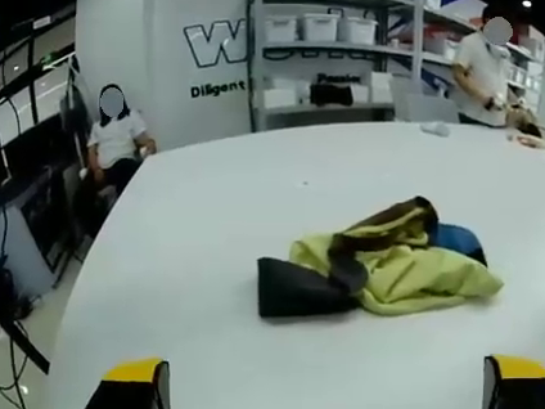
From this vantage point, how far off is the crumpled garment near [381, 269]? 29.9 cm
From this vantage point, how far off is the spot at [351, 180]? 58.9 cm
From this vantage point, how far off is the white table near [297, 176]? 63.6 cm
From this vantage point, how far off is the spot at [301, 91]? 214.8 cm
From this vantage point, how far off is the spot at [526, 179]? 57.2 cm
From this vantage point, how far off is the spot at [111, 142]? 179.1 cm
